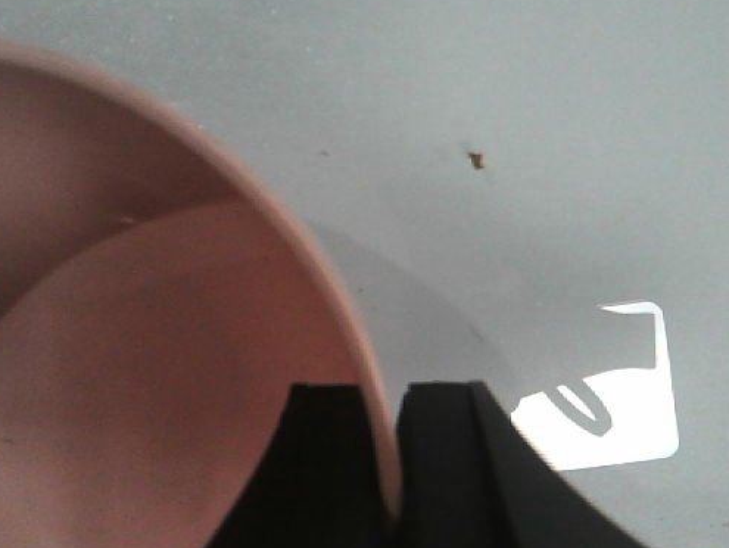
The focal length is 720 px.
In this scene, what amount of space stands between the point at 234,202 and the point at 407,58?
4.7 centimetres

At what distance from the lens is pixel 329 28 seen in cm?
15.1

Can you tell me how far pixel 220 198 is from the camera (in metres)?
0.148

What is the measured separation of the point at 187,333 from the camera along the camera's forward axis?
0.152 m

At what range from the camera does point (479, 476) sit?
88 mm

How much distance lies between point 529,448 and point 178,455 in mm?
89

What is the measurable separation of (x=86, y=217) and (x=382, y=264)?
61 millimetres

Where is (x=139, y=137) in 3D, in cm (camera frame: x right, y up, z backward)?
(-4.3, 2.6, -14.0)

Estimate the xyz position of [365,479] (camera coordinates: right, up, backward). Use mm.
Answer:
(0, -24, -86)

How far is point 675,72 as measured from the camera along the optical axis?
14.7 centimetres

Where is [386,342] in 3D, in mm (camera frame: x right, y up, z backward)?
(5, -15, -158)

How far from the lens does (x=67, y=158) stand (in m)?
0.138

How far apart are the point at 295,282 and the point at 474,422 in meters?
0.061

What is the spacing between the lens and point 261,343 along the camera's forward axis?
150mm

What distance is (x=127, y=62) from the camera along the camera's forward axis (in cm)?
15.5

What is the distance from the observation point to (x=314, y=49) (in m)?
0.151

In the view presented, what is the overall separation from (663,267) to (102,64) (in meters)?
0.127

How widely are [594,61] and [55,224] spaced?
11.5 centimetres
